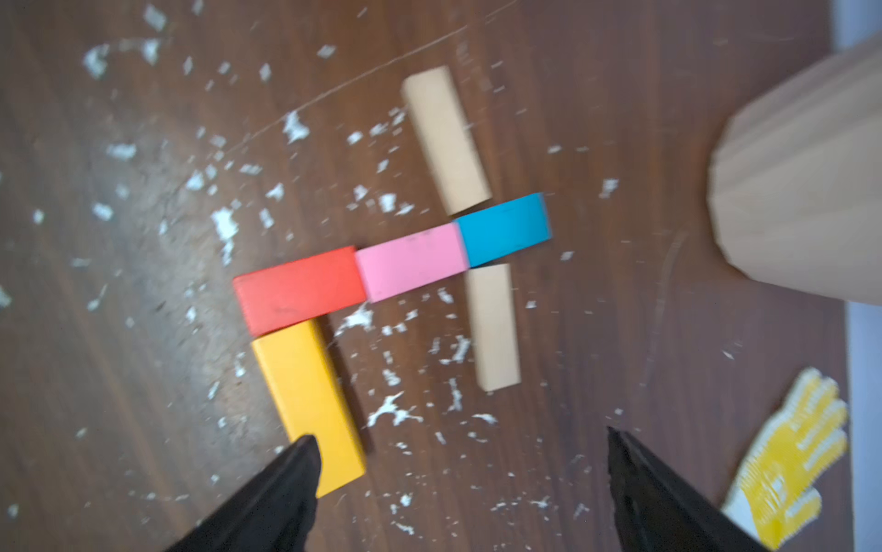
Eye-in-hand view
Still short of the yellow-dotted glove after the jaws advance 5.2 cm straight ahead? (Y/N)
Y
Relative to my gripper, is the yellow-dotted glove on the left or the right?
Right
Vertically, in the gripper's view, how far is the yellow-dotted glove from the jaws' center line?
23.2 cm down
